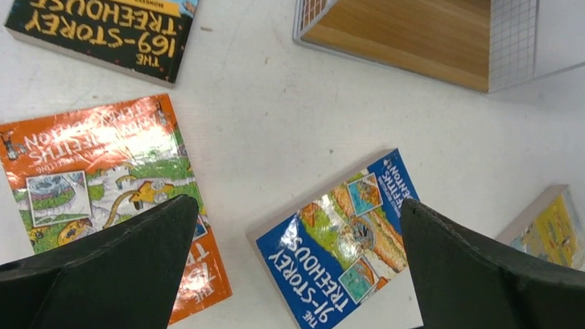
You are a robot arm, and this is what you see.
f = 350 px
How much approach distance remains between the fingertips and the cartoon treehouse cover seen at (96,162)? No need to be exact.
10 centimetres along the approach axis.
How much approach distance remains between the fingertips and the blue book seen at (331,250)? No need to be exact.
8 centimetres along the approach axis.
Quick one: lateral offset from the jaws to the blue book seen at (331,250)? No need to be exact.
It's 3 centimetres right.
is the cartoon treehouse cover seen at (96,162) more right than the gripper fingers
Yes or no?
no
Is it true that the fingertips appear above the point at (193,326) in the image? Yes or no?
Yes.
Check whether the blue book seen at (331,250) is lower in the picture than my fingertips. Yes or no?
Yes.
